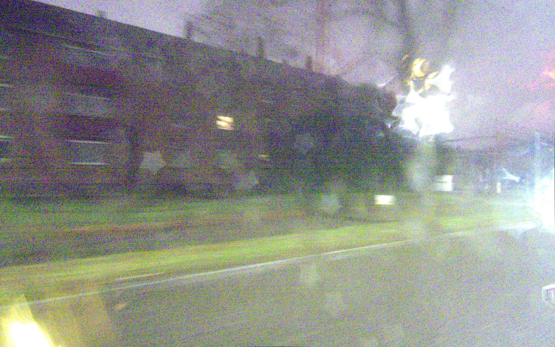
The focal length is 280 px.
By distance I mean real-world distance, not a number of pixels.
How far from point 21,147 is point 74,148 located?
247 cm

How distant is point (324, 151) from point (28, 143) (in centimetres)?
1682

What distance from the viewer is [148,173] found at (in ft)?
64.4

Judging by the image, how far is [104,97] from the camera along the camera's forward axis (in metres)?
18.4

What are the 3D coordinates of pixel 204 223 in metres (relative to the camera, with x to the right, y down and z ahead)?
(-2.14, 1.30, 8.10)

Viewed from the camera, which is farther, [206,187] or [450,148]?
[206,187]

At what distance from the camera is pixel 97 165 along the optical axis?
18.1 metres

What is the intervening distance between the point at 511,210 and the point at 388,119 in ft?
22.9

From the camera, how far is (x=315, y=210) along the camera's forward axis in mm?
10680

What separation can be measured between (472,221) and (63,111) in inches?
807

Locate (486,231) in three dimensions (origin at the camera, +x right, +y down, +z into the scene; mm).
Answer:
(6385, 1662, 8808)

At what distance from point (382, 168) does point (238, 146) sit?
784 cm

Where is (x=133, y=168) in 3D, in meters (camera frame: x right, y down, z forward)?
(-9.84, -0.47, 19.13)

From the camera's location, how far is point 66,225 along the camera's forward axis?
274 inches

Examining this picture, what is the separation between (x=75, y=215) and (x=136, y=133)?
13.4m

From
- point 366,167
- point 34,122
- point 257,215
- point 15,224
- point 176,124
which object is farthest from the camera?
point 176,124

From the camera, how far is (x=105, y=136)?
59.8 feet

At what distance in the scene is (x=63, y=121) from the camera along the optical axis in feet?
53.5

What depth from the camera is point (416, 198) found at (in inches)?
321

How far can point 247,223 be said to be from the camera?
330 inches

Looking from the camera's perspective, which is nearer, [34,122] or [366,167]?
[366,167]

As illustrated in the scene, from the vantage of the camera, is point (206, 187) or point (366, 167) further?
point (206, 187)

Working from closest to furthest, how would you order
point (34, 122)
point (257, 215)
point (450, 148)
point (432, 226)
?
point (432, 226) → point (257, 215) → point (450, 148) → point (34, 122)
